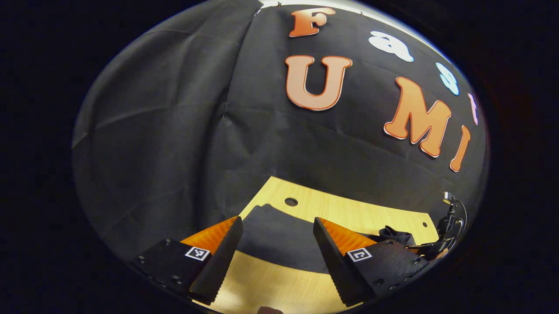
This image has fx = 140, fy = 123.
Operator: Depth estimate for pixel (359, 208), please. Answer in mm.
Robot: 587 mm
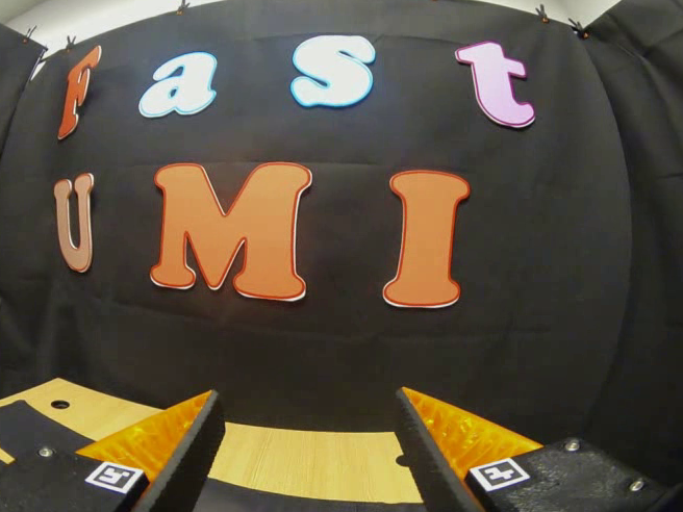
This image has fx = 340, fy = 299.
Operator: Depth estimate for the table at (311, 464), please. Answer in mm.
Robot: 555 mm
